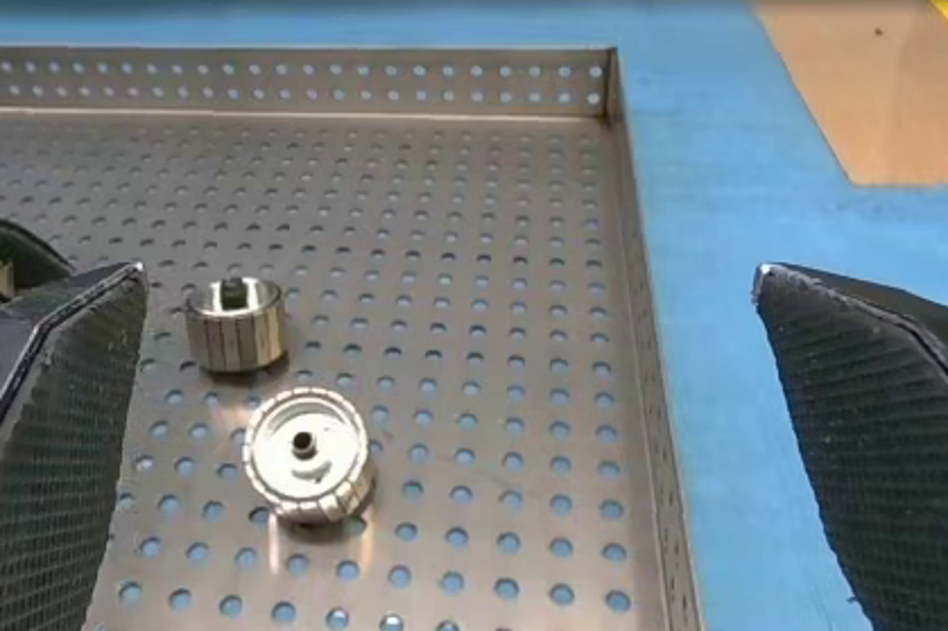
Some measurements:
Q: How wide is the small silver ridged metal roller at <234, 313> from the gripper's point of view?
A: 0.034 metres
